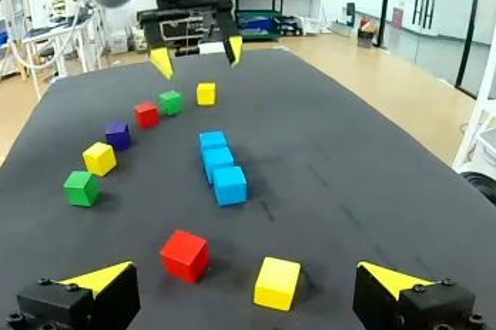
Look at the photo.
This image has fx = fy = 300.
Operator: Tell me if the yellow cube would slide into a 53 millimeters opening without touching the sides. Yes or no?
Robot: yes
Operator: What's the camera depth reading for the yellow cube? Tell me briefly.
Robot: About 217 millimeters.
